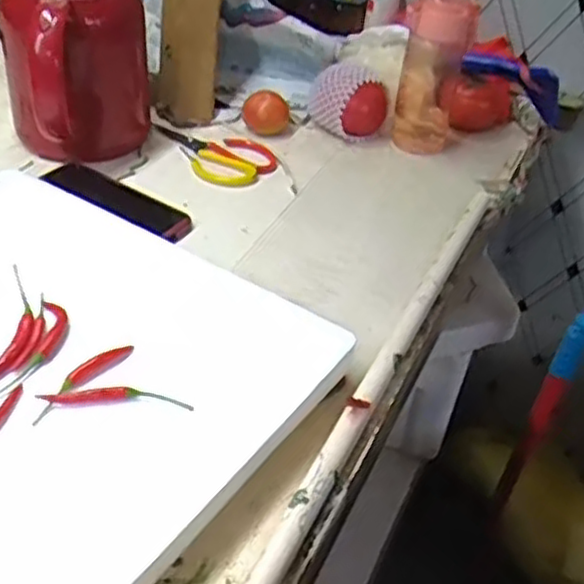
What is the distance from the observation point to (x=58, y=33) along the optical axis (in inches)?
28.10

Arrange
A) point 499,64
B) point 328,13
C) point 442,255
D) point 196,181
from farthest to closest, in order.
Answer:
1. point 328,13
2. point 499,64
3. point 196,181
4. point 442,255

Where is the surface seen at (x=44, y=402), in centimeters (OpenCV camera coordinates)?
(-17.0, 7.6, 52.0)

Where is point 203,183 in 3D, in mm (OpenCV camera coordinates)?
(-97, -120, 828)

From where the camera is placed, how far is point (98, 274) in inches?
24.66

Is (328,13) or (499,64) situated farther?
(328,13)

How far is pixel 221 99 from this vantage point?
96.3 centimetres

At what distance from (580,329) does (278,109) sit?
0.436 meters

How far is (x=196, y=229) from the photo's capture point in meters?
0.760

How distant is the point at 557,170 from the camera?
1145mm

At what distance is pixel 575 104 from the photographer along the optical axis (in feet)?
3.516

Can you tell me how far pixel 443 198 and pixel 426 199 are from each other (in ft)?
0.070

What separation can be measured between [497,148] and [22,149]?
0.578 metres

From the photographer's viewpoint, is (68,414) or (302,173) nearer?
(68,414)

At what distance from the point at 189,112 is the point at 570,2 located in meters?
0.527

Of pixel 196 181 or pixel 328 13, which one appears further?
pixel 328 13

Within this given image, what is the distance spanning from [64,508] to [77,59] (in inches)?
20.09

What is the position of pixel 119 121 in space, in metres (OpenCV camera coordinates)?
(-0.196, -0.194, 0.858)

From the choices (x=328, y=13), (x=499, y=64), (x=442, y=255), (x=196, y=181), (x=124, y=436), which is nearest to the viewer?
(x=124, y=436)

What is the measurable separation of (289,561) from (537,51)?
2.756 ft

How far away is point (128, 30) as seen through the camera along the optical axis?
812mm

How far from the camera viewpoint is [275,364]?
0.560 metres

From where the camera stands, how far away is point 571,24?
99.9 centimetres
